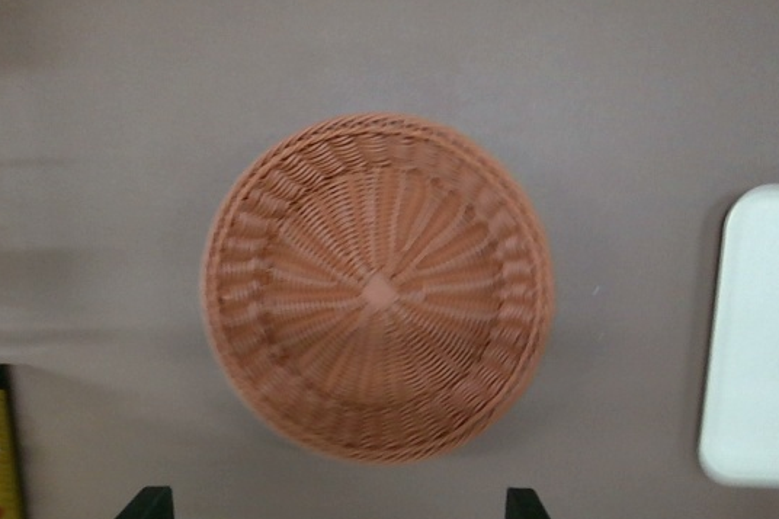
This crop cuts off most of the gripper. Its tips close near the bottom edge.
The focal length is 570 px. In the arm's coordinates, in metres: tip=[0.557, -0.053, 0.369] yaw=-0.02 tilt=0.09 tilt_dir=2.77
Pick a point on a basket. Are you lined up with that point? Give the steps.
Basket: pixel (377, 282)
Spot straight below the gripper: (405, 321)
Gap right in the picture ≈ -0.025 m
Gap up in the picture ≈ 0.035 m
Picture right, in the arm's axes = (cos(yaw), sin(yaw)) = (cos(-0.02), sin(-0.02)) = (1.000, -0.020)
Picture up, in the arm's axes = (-sin(yaw), cos(yaw)) = (0.020, 1.000)
Move = gap right × picture right + gap up × picture up = -0.025 × (1.000, -0.020) + 0.035 × (0.020, 1.000) = (-0.024, 0.036) m
Goal = tip + move = (0.557, -0.053) + (-0.024, 0.036) = (0.533, -0.017) m
Length of the move = √((-0.024)² + 0.036²) = 0.043 m
Lined up (within 0.02 m)? 0.043 ≥ 0.02, so no
